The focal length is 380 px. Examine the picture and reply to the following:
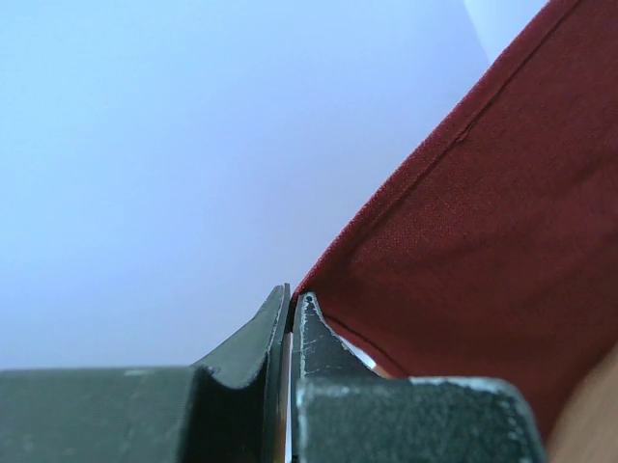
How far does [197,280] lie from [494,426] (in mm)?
689

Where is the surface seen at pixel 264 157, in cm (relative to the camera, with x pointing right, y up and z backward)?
(-9.3, 14.0, -68.5)

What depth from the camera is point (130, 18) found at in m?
0.546

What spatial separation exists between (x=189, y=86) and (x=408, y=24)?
47.6cm

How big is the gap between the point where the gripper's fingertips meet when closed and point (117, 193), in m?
0.536

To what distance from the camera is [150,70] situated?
0.568 m

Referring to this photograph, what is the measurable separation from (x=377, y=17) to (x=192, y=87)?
15.58 inches

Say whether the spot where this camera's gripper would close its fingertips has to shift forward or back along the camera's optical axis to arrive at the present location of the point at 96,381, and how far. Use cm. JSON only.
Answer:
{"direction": "back", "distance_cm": 11.5}

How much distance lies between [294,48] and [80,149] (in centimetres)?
39.0

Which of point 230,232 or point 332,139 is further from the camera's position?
point 332,139

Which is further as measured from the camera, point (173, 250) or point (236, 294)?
point (236, 294)

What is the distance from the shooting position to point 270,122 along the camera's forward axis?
26.62 inches

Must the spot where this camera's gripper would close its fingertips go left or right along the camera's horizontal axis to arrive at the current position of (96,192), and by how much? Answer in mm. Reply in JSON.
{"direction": "left", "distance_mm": 326}

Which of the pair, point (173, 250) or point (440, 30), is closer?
point (173, 250)

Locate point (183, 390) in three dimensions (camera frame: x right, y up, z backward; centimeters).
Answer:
(-1.2, -1.4, -3.4)

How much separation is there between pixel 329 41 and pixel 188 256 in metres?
0.471

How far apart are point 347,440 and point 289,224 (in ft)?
2.346

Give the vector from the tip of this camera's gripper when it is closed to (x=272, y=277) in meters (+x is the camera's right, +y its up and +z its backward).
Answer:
(-0.076, -0.060, -0.601)

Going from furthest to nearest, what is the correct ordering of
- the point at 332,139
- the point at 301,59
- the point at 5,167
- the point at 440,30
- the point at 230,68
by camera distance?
the point at 440,30 → the point at 332,139 → the point at 301,59 → the point at 230,68 → the point at 5,167

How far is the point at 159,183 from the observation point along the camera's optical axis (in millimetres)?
610

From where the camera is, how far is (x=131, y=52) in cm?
55.4

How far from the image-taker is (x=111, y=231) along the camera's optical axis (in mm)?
589

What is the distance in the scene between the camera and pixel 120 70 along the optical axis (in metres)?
0.552

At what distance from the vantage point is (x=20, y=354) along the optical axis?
0.580m

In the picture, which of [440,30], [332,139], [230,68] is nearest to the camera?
[230,68]

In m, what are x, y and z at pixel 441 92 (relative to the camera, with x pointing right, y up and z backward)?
(0.286, 0.323, -0.847)

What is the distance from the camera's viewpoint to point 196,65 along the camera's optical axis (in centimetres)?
59.6
